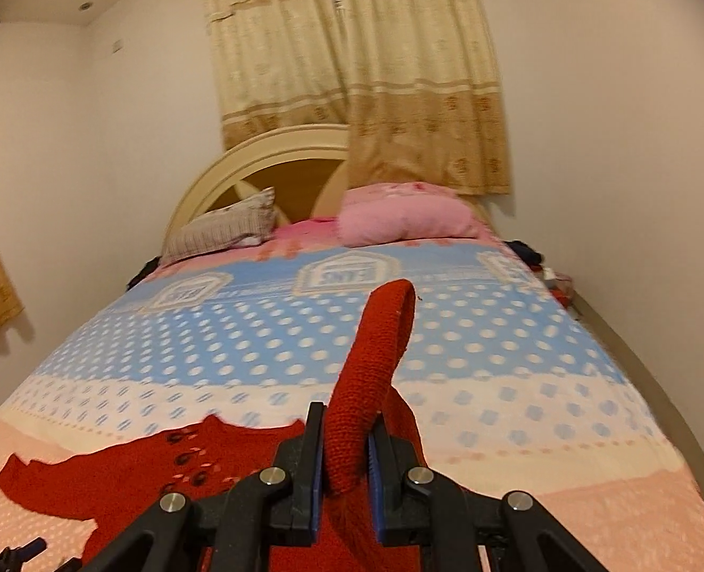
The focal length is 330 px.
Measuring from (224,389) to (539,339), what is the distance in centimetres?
60.0

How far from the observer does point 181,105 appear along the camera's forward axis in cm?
153.0

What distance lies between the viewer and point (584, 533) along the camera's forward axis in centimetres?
21.2

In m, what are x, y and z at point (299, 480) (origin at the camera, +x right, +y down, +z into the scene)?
(-0.013, 0.047, 0.070)

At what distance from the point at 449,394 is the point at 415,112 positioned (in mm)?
1404

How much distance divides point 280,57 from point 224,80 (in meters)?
0.32

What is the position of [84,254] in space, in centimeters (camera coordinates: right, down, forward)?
(-171.3, -26.9, 160.5)

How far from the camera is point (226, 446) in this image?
1.338 feet

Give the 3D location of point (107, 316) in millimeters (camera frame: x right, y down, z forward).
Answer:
(-922, 85, 995)

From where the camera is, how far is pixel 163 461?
0.38 meters

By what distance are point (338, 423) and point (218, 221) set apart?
5.290 feet

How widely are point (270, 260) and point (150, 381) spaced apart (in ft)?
2.28

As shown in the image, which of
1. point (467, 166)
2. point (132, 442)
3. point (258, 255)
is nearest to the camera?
point (132, 442)

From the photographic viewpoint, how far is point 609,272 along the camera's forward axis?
134.1 cm

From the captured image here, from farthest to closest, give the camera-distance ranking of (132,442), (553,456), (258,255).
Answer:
(258,255)
(132,442)
(553,456)

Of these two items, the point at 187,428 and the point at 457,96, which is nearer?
the point at 187,428

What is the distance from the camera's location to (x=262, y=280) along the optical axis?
1.02 m

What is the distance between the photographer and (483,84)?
134.4 centimetres

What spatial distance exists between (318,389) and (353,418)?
0.45 metres

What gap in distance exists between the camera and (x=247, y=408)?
0.49m

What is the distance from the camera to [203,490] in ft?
1.10

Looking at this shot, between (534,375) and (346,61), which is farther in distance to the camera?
(346,61)
